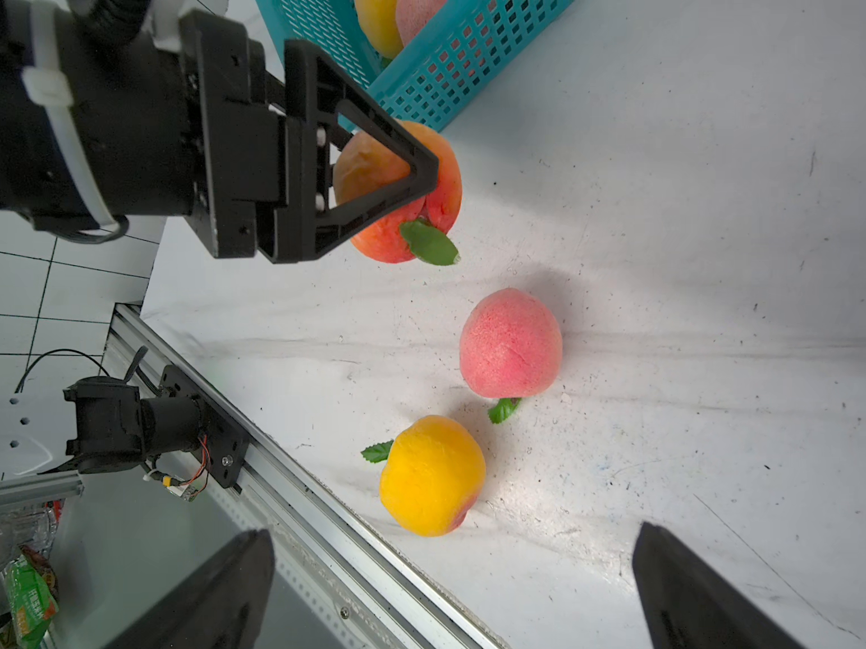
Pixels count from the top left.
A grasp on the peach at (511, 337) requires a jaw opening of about 2.6 inches.
